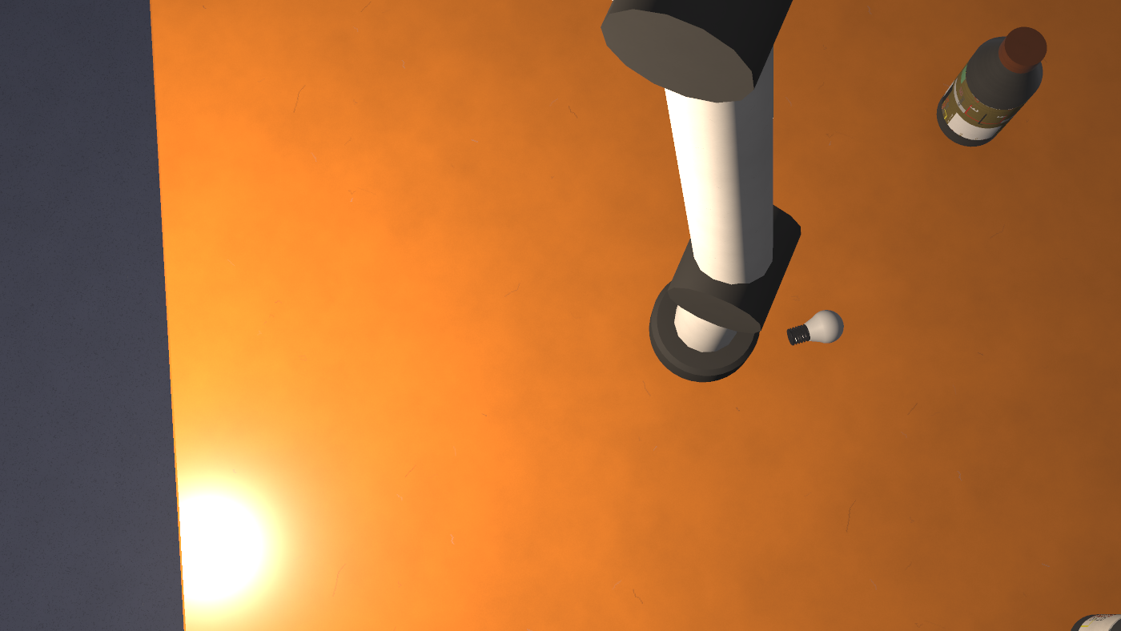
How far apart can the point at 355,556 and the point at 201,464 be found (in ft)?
0.45

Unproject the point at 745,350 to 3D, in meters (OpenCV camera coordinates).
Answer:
(0.138, 0.026, 0.953)

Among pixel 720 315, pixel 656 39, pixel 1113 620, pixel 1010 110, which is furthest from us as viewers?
pixel 1010 110

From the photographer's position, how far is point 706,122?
55.6 centimetres

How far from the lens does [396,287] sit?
1002 millimetres

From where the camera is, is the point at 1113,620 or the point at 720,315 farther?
the point at 1113,620

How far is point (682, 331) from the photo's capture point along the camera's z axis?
3.062 feet

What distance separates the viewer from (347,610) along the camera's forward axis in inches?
37.23

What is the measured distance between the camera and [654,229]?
3.319 feet

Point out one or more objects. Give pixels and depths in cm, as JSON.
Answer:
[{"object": "bulb", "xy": [817, 329], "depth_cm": 97.0}]

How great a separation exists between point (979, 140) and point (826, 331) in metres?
0.20

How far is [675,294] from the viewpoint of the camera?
2.605ft

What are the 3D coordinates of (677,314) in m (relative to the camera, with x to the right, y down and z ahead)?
(0.085, -0.001, 0.929)

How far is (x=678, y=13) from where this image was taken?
1.491 ft

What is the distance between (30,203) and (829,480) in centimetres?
138.6

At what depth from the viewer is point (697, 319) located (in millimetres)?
871

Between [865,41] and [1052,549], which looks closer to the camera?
[1052,549]

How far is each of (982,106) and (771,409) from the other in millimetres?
277
